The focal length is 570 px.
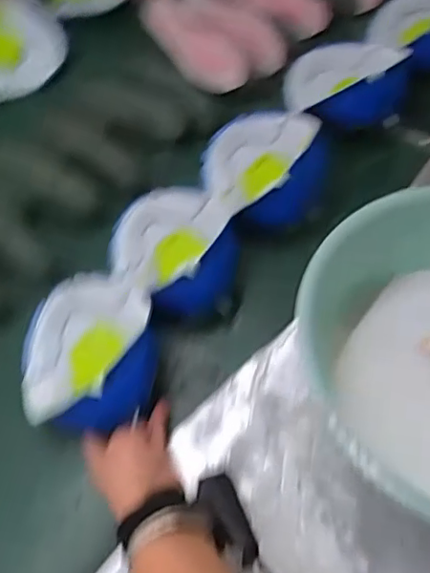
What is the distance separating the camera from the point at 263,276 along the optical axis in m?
0.708

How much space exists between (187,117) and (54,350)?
0.355 m

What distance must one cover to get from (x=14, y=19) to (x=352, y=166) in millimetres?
562

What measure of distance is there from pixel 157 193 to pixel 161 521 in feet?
1.316

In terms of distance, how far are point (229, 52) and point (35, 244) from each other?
0.393 metres

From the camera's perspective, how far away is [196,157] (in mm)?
765

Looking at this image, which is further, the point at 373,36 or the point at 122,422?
the point at 373,36

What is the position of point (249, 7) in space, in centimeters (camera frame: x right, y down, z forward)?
(5.1, -40.5, 78.1)

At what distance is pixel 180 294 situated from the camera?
2.001 ft

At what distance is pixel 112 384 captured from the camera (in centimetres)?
56.5

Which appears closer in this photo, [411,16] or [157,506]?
[157,506]

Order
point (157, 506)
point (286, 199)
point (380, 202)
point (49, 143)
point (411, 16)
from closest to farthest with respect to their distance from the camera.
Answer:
point (157, 506), point (380, 202), point (286, 199), point (49, 143), point (411, 16)

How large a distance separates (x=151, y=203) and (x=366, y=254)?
27.0cm

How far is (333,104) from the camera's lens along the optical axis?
720 mm

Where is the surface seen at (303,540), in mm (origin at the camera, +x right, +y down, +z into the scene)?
(77, 217, 529)

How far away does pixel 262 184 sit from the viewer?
2.400 feet

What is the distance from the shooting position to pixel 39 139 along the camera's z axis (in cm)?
75.7

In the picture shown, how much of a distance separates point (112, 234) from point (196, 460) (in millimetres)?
286

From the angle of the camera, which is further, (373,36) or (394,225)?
(373,36)

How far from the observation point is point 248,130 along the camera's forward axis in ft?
2.462

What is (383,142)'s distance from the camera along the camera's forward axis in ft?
2.546

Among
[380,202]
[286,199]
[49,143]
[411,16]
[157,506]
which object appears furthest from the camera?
[411,16]

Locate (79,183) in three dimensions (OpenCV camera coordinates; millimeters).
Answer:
(-165, -128, 684)
